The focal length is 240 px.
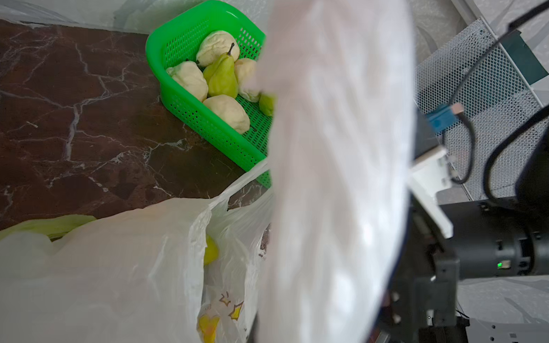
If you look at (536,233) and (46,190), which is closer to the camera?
(536,233)

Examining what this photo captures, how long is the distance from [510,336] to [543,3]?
23.29 inches

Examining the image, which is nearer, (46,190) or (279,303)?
(279,303)

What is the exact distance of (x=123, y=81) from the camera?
39.3cm

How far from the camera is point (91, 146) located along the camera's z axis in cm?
33.1

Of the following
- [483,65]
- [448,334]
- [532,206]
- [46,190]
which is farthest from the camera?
[483,65]

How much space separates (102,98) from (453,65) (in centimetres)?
70.0

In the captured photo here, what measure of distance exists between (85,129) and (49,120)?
0.038m

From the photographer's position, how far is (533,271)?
16.4cm

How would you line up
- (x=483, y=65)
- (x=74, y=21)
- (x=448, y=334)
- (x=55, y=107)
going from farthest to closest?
1. (x=483, y=65)
2. (x=448, y=334)
3. (x=74, y=21)
4. (x=55, y=107)

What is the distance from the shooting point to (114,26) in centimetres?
43.9

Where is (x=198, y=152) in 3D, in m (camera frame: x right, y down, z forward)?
(-0.133, -0.030, 0.419)

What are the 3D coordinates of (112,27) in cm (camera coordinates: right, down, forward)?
(-29.7, -24.8, 43.7)

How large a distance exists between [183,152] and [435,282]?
375 millimetres

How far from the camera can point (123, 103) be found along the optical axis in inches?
14.89

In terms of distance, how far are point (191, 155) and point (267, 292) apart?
0.372 metres

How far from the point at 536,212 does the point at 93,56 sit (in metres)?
0.554

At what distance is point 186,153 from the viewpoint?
1.334 ft

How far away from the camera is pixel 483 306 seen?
2.233ft

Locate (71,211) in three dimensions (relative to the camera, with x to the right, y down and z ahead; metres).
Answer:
(-0.248, 0.045, 0.291)

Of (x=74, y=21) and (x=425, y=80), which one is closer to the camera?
(x=74, y=21)

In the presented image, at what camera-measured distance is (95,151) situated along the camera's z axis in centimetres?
33.0

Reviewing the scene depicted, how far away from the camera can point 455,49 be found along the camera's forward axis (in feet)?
1.716
